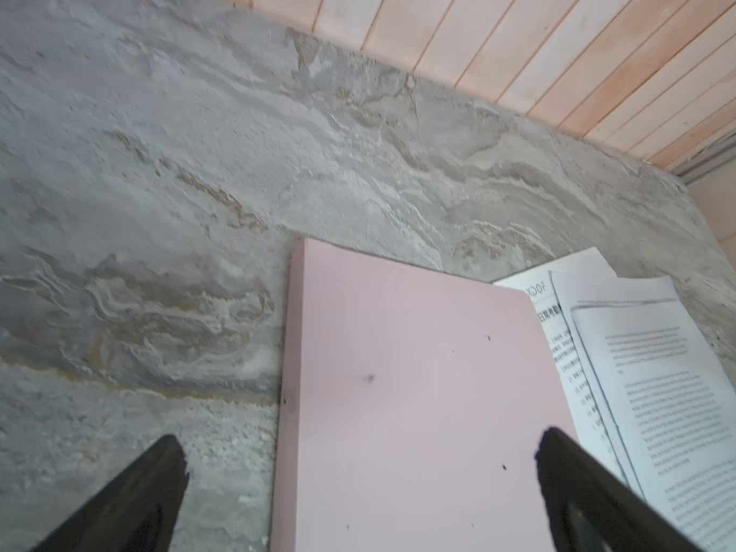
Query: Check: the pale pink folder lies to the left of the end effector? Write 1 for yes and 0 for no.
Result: 0
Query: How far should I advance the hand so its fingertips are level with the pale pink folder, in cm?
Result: ~11.3cm
